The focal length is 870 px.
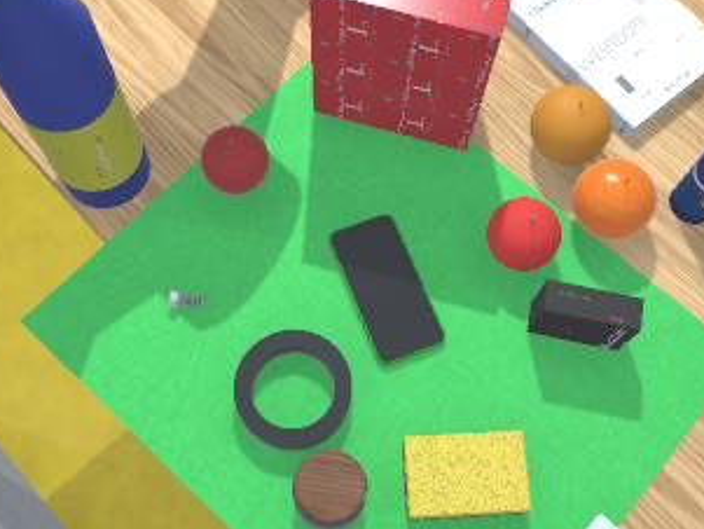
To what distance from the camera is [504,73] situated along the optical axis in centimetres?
94.4

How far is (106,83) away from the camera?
0.722 meters

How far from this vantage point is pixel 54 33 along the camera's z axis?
2.117 feet

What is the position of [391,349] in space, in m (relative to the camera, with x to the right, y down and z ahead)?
(0.038, 0.080, 0.824)

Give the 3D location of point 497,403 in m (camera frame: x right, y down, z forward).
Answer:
(0.136, 0.130, 0.816)

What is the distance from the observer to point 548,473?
79.5 centimetres

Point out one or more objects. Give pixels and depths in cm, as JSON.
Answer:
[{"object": "book", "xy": [611, 26], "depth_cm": 94.2}]

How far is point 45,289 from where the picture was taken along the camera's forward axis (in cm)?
170.6

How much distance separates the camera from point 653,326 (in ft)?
2.776

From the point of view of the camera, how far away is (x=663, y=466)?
0.801 meters

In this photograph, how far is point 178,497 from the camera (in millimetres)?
1576
